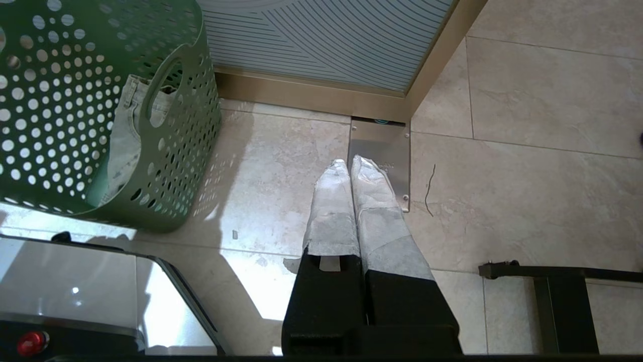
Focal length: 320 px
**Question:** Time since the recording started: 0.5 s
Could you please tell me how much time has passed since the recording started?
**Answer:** 0.5 s

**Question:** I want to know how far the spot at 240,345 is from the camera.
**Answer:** 65.4cm.

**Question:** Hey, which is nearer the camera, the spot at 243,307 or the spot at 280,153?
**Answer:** The spot at 243,307.

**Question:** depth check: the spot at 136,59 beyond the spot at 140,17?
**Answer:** Yes.

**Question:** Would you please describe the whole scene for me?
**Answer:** A gripper with two black fingers, their tips wrapped in a whitish covering, points across a tiled floor towards a panel with a tan frame and a pattern of fine lines. A green perforated basket with some pale fabric inside stands at the upper left, and a silvery device with a red button is at the lower left. A black metal bar structure is at the lower right, and bright light falls on parts of the floor.

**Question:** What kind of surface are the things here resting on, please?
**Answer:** They are on a beige tiled floor.

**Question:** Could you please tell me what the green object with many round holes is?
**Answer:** A laundry basket

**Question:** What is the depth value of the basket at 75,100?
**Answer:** 61.8cm.

